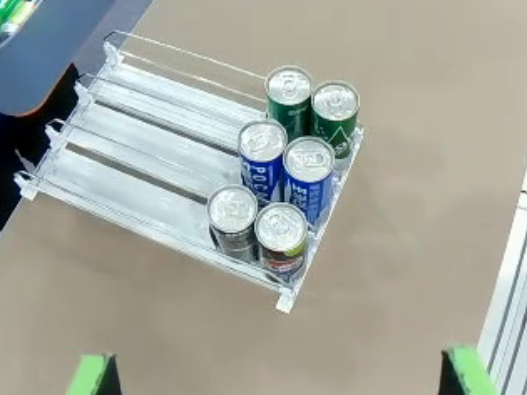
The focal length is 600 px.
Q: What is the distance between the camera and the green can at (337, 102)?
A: about 63.1 cm
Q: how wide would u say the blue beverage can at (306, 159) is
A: about 4.5 cm
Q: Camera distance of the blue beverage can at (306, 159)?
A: about 59.9 cm
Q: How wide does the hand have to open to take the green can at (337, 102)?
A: about 4.4 cm
